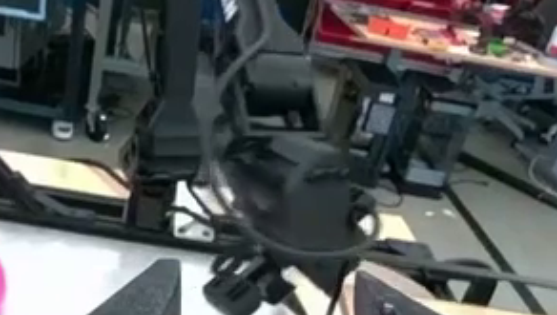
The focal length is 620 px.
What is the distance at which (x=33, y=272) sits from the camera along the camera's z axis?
62.1 centimetres

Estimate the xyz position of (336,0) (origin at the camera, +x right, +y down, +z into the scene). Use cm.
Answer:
(30.9, -87.0, 353.1)

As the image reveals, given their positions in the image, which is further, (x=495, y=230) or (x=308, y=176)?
(x=495, y=230)

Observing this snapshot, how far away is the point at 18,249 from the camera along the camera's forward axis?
25.59 inches

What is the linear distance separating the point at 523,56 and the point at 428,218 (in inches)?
37.45

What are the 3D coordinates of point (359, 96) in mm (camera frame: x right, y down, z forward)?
(361, -280, 2932)

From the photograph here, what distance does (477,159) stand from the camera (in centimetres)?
357.8

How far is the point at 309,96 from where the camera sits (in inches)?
20.52

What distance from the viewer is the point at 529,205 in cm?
327.3

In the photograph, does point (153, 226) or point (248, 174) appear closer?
point (248, 174)

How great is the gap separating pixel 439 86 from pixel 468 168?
656 millimetres

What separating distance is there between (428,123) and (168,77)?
2.495 m

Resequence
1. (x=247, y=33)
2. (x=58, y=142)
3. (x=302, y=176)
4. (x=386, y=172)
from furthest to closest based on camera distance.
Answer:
1. (x=386, y=172)
2. (x=58, y=142)
3. (x=247, y=33)
4. (x=302, y=176)

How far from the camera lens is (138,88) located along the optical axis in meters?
3.181

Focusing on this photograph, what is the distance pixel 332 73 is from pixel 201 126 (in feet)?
10.483

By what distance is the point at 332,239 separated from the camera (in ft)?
1.552

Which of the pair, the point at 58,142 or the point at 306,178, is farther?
the point at 58,142

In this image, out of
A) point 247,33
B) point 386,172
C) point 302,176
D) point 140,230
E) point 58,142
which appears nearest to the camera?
point 302,176

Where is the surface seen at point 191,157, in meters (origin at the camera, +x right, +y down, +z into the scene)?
(-0.101, 0.000, 0.700)

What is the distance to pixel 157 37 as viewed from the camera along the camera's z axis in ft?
2.225

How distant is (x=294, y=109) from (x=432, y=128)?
8.642 feet

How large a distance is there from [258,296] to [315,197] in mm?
133

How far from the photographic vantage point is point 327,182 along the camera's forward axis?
18.07 inches
